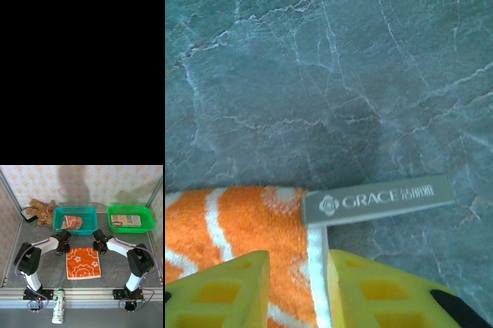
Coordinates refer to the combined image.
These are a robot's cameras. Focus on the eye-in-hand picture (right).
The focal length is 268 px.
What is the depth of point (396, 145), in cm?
11.6
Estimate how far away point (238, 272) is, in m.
0.074
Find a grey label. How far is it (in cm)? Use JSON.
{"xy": [380, 199], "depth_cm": 11.6}
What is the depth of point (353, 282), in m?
0.069
